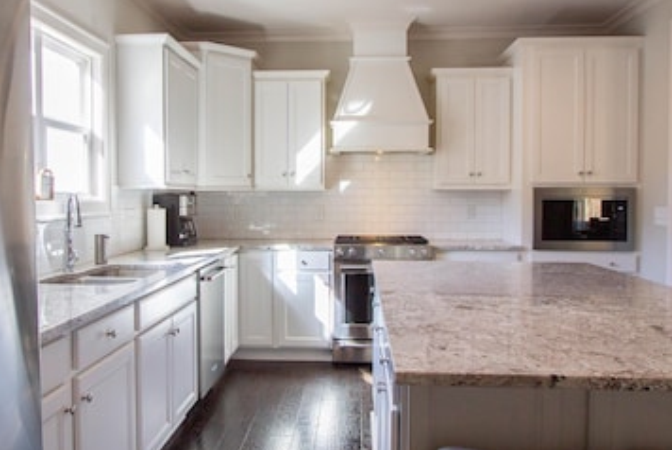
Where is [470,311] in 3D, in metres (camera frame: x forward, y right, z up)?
(1.66, 0.42, -0.27)

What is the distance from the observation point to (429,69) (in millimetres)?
4601

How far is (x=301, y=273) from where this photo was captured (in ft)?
13.2

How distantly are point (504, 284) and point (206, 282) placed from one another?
190 centimetres

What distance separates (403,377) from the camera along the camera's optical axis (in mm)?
1072

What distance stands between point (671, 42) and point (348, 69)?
2.37 metres

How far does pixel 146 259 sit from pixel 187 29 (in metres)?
2.24

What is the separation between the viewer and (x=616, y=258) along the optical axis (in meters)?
4.04

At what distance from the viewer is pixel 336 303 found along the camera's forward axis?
158 inches

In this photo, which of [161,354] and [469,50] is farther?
[469,50]

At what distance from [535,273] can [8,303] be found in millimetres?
2168

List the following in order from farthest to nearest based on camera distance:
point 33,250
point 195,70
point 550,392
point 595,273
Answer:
point 195,70 > point 595,273 > point 550,392 > point 33,250

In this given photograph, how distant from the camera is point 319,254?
4.02 meters

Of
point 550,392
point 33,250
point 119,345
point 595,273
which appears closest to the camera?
point 33,250

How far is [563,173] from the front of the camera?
13.3 ft

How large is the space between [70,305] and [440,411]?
1299mm

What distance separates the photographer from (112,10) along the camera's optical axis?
10.5 ft

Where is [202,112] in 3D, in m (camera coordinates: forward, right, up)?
(3.97, -1.04, 0.88)

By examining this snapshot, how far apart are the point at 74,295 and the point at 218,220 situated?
8.80ft

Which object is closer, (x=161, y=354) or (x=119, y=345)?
(x=119, y=345)

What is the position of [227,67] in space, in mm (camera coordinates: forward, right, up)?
(4059, -872, 1256)

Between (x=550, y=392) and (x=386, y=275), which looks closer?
(x=550, y=392)

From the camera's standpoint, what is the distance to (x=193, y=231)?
410 centimetres
